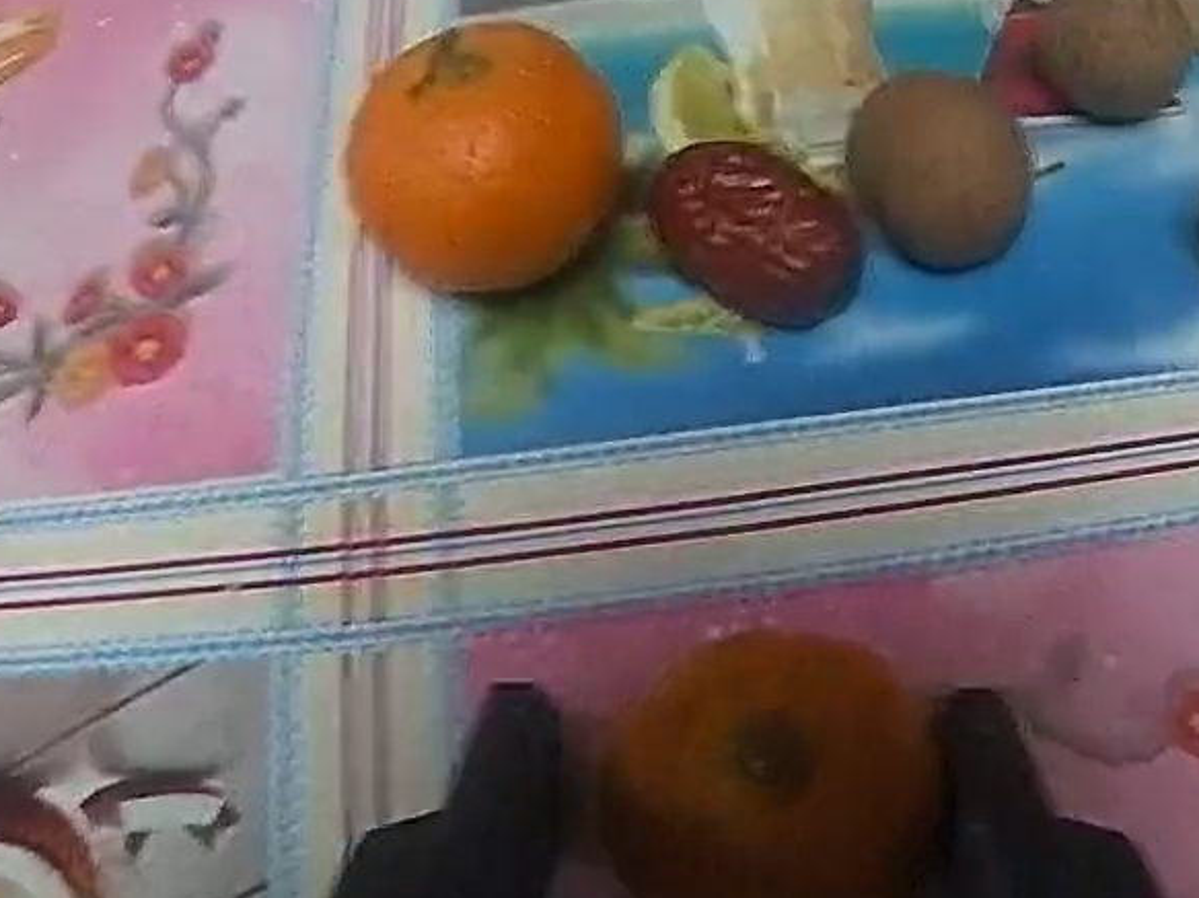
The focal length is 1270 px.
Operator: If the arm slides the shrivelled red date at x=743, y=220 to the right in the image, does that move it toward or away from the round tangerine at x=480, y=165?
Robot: away from
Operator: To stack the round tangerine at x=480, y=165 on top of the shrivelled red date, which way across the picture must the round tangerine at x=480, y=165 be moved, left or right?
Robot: right
